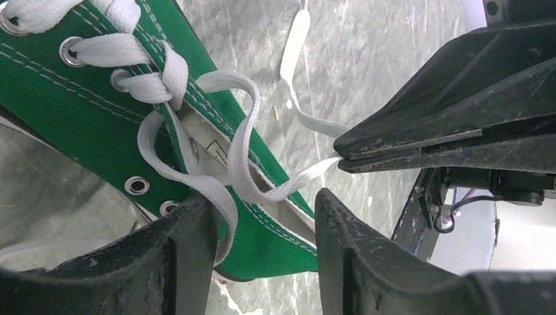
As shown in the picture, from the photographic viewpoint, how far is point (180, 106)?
5.27 inches

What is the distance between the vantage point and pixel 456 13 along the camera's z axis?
0.594 m

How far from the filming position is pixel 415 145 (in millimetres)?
144

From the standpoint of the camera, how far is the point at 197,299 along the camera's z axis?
12.1cm

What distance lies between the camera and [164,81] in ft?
0.394

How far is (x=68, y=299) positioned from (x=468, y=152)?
0.130 metres

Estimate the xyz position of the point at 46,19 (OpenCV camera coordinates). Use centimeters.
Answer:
(-6.1, -3.7, 10.3)

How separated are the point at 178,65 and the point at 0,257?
0.097 m

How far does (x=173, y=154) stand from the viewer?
0.147 metres

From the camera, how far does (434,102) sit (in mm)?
153

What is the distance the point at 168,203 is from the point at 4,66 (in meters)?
0.069

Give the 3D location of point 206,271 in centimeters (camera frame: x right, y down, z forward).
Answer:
(-2.4, 3.9, 13.4)

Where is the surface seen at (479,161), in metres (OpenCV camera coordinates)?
(0.071, 0.001, 0.137)

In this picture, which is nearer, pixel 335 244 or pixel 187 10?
pixel 335 244

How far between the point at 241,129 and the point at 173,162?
37 mm

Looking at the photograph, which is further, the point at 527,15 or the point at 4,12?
the point at 527,15

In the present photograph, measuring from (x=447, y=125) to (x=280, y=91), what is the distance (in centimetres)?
14.5

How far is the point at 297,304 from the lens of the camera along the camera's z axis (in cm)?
29.7

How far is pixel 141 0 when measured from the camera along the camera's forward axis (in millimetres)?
138

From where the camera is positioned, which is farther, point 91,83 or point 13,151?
point 13,151

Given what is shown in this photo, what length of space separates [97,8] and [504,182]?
51.8 centimetres

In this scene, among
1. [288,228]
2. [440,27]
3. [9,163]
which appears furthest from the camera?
[440,27]

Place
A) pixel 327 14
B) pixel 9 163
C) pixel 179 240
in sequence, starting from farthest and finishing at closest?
pixel 327 14
pixel 9 163
pixel 179 240
